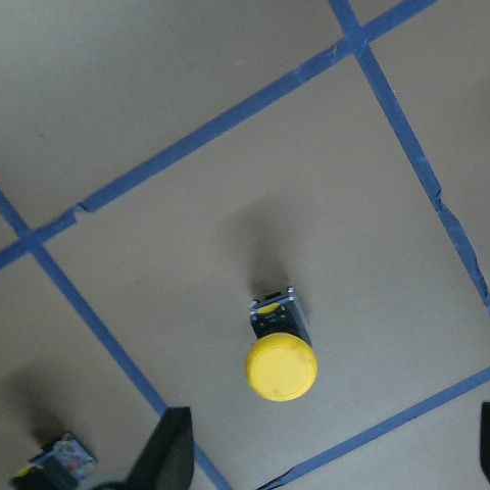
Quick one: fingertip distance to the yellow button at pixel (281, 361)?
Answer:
about 9 cm
